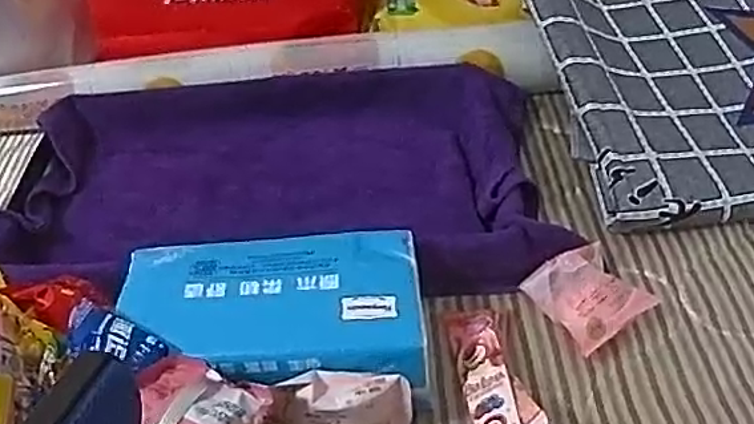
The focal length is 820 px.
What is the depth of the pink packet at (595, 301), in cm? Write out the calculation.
True span ≈ 5.6 cm
Opposite edges: (553, 257), (621, 329)
Span in the image = √((621 - 553)² + (329 - 257)²) = 99 px
Distance from the camera = focal length × true span / span in the image = 820 × 5.6 / 99 = 46.4 cm
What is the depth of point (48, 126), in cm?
55.8
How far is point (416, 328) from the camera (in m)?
0.373
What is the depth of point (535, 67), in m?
0.633
